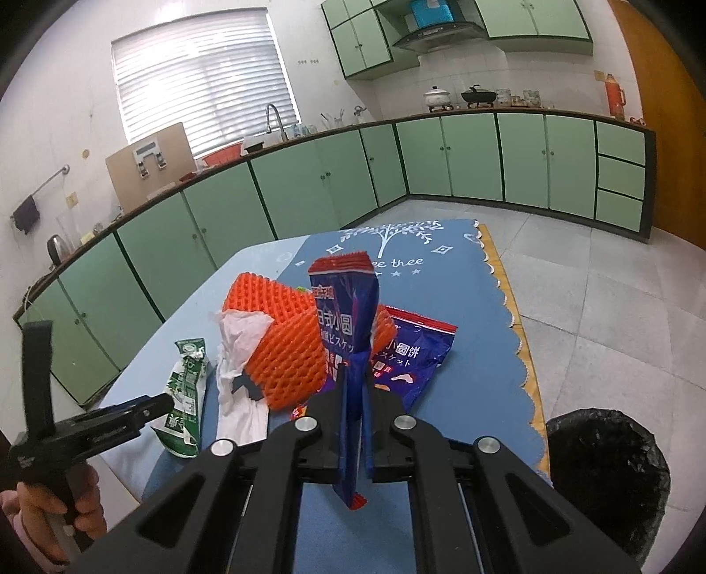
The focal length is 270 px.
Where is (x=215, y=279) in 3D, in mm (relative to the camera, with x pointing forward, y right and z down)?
(530, -296, -47)

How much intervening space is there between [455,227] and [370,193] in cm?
180.8

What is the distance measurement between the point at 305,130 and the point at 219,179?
45.49 inches

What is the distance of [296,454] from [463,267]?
1.065 ft

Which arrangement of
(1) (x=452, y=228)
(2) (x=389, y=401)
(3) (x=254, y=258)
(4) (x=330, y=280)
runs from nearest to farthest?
(2) (x=389, y=401)
(4) (x=330, y=280)
(1) (x=452, y=228)
(3) (x=254, y=258)

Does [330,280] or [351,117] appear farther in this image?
[351,117]

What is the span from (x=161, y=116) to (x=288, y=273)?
6.515 feet

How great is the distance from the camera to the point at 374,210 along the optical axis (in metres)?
2.170

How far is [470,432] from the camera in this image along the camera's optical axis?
0.540ft

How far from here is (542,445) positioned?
133 mm

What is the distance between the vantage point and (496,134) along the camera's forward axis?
4.783 feet

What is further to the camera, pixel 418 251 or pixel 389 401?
pixel 418 251

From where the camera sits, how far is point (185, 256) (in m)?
1.304

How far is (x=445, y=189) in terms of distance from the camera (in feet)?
6.858

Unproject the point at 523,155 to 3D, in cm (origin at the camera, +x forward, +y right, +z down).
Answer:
(140.4, 118.0, -101.3)

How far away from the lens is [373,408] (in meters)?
0.084

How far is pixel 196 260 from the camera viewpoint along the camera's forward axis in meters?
1.354
